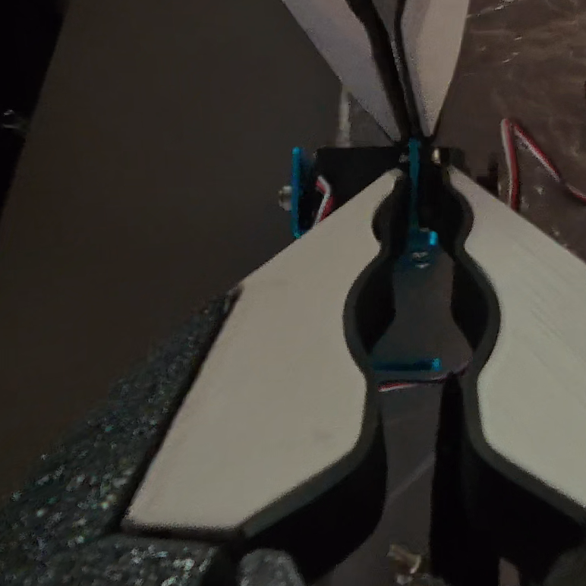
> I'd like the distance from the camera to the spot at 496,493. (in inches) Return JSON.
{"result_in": 2.7}
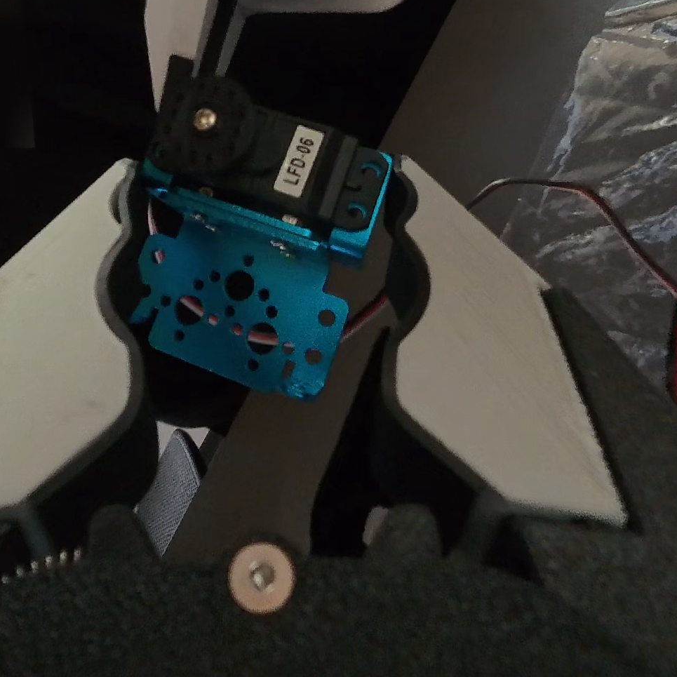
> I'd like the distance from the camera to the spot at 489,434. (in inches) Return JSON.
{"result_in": 3.0}
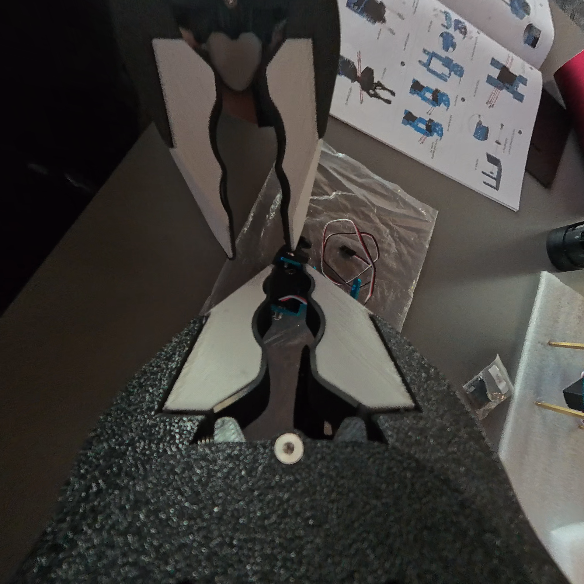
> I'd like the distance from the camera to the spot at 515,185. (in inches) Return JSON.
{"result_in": 11.8}
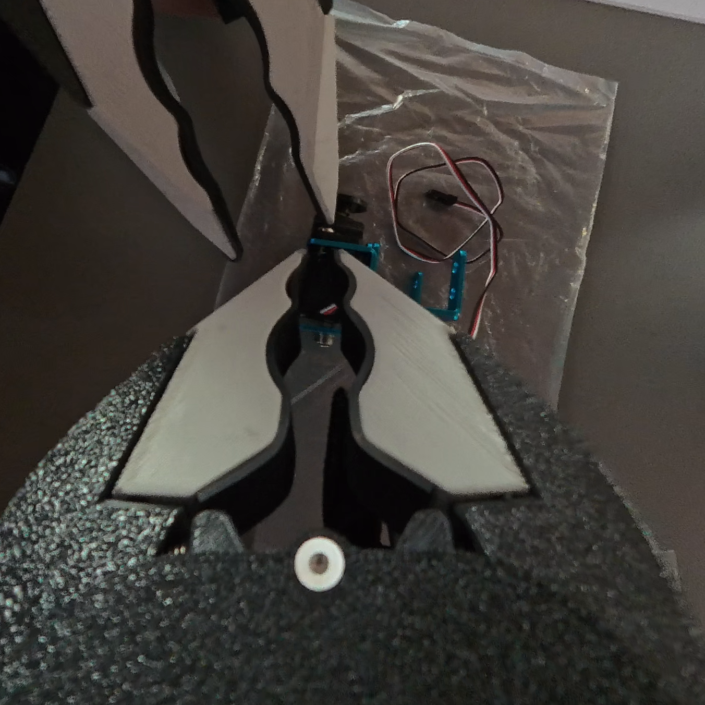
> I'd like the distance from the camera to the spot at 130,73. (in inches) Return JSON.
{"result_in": 4.2}
